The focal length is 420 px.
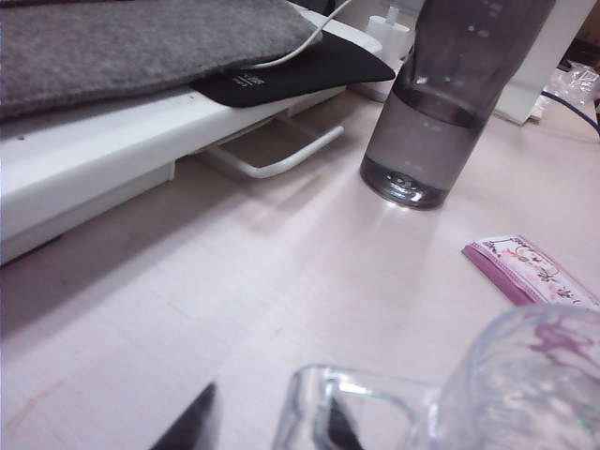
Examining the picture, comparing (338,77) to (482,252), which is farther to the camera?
(338,77)

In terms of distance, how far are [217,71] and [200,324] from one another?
0.459 feet

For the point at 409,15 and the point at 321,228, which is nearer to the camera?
the point at 321,228

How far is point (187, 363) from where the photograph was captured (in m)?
0.170

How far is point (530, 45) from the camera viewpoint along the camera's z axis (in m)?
0.253

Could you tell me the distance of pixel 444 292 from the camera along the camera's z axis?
247 mm

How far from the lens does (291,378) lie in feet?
0.579

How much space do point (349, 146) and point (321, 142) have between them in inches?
3.70

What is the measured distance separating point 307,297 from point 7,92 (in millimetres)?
150

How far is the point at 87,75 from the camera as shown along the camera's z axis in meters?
0.181

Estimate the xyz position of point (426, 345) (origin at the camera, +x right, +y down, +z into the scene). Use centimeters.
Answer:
(5.8, 5.9, 21.1)

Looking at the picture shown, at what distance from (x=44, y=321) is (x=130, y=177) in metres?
0.065

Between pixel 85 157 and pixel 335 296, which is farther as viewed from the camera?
pixel 335 296

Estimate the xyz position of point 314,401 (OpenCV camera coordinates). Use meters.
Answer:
(0.003, 0.070, 0.171)

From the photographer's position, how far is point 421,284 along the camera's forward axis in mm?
246

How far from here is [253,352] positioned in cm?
18.2

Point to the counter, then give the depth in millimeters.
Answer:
(235,282), 210 millimeters

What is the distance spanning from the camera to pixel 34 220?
5.73 inches
